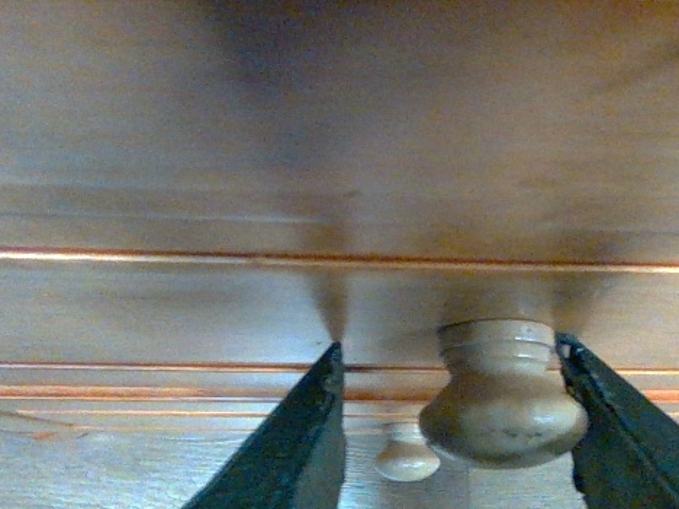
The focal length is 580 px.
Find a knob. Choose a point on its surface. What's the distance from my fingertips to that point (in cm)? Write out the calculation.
Where the fingertips would meet: pixel (442, 352), depth ≈ 10.0 cm
Knob: pixel (504, 412), depth ≈ 7.9 cm
Ahead = object depth − fingertip depth = 7.9 − 10.0 = -2.1 cm
Right of the fingertips ≈ 0.7 cm
Down from the fingertips ≈ 0.3 cm
Straight-line distance = √(ahead² + right² + down²) = √((-2.1)² + 0.7² + 0.3²) = 2.2 cm
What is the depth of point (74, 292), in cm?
7.4
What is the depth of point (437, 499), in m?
0.40
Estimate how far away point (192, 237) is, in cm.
6.2
